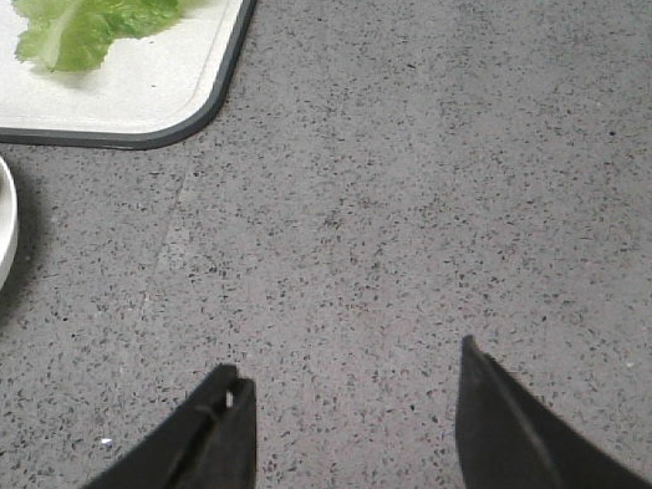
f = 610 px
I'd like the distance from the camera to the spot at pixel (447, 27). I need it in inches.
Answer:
~15.9 in
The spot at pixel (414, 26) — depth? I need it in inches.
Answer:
~16.0 in
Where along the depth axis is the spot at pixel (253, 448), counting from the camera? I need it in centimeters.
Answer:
~10.4 cm
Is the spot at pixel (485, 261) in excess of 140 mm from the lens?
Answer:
Yes
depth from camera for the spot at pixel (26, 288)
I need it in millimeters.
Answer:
~303 mm
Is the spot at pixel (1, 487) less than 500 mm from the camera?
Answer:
Yes
